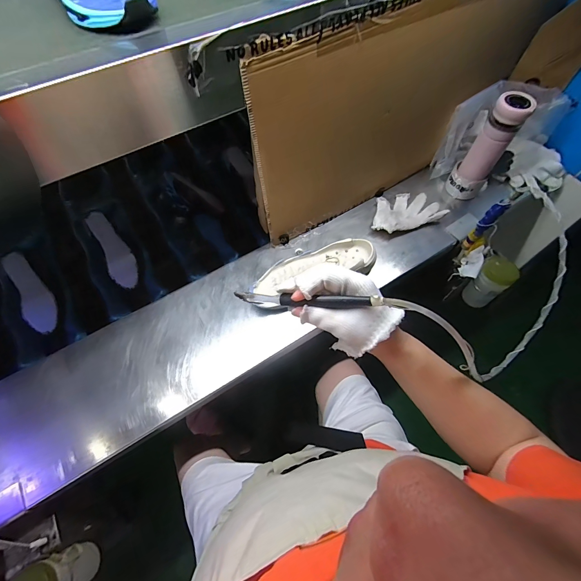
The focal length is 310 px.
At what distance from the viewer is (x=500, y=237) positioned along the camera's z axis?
114.0 cm

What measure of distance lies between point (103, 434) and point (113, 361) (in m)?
0.131

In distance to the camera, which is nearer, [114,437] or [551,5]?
[114,437]

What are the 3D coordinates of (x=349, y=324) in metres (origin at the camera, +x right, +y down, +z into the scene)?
(0.061, 0.035, 0.318)

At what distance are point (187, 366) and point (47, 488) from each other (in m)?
0.286

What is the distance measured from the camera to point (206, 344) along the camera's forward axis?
61.6cm

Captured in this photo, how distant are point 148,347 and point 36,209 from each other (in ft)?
1.706

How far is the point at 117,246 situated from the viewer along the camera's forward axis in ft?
2.391

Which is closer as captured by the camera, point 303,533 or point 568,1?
point 303,533

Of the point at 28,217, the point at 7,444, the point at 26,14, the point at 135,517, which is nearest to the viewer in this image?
the point at 26,14

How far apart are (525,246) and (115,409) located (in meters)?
1.235

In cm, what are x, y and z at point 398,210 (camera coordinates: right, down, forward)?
(27.0, -19.9, 76.8)

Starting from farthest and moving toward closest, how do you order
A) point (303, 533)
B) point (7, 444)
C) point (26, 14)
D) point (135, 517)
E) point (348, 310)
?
point (135, 517) > point (7, 444) > point (26, 14) > point (348, 310) > point (303, 533)

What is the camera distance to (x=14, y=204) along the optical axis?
0.763m

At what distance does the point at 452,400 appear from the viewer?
33.1cm

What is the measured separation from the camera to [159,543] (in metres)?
1.151

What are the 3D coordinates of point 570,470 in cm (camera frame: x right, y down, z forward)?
(25.9, 16.6, 28.4)

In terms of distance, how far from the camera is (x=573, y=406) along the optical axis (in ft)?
4.046

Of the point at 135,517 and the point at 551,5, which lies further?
the point at 135,517

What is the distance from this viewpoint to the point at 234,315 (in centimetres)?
64.8

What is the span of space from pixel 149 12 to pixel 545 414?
1.830m

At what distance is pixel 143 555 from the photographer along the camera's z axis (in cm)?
111.1

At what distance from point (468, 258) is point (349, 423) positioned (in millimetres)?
493
